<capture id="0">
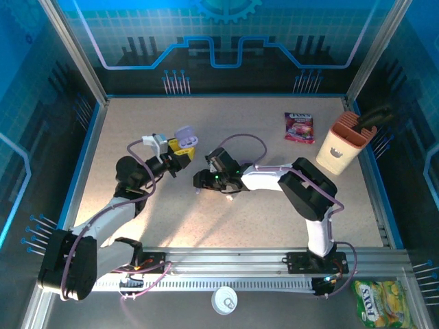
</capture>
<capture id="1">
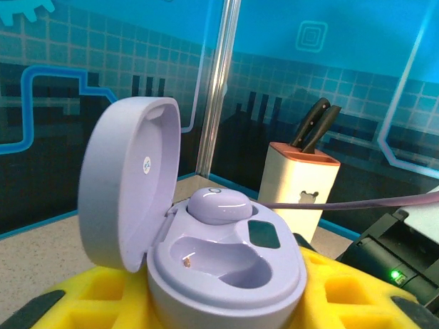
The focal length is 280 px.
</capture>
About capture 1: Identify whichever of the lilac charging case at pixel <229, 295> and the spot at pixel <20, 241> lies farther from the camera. the spot at pixel <20, 241>
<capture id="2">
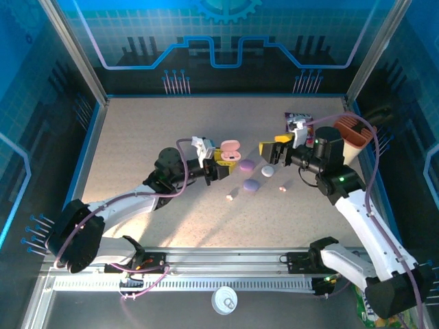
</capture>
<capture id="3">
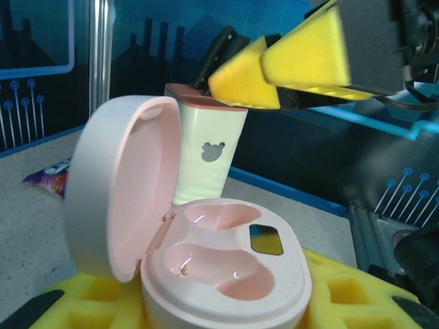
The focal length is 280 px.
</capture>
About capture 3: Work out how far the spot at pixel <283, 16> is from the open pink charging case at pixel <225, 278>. around 635mm
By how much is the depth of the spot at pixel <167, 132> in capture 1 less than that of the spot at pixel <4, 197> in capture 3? 364mm
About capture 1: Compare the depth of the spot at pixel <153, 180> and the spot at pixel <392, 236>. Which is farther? the spot at pixel <392, 236>
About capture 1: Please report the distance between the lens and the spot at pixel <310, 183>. around 575mm
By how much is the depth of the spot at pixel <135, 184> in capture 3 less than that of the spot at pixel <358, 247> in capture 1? 147mm
